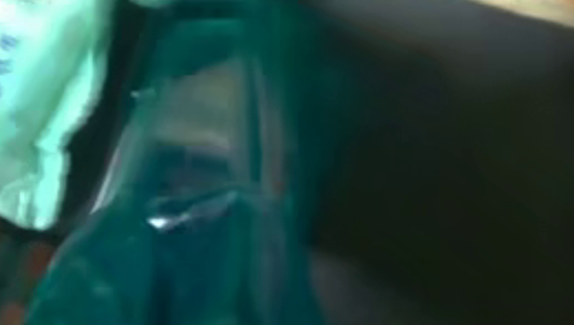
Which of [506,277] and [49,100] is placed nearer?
[49,100]

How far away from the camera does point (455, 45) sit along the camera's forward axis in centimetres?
17.8

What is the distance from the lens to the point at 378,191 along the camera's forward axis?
0.193 meters

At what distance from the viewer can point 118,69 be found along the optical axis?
172 millimetres

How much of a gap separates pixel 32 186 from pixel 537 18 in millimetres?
128

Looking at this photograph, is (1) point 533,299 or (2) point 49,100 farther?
(1) point 533,299

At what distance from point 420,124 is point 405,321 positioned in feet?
0.192

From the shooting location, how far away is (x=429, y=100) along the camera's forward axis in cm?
18.4

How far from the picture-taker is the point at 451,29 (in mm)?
176

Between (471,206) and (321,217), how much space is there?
0.038 meters

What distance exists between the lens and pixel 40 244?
0.608 feet

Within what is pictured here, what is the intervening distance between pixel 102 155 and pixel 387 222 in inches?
3.04

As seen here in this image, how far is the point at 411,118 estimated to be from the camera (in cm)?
18.5

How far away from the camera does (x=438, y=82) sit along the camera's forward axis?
7.15 inches

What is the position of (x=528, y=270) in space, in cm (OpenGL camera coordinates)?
(6.3, -2.8, -20.6)

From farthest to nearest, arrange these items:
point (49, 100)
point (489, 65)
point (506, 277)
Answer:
1. point (506, 277)
2. point (489, 65)
3. point (49, 100)

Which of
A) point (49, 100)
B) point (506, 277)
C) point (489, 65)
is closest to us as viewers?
point (49, 100)

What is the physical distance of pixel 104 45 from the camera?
0.161m

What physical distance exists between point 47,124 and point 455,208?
0.107m

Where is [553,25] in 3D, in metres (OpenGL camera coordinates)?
(0.060, 0.032, -0.176)

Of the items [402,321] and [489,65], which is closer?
[489,65]

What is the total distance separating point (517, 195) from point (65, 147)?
11.6 cm

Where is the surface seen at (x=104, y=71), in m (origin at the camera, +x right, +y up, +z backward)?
(-0.044, 0.022, -0.168)
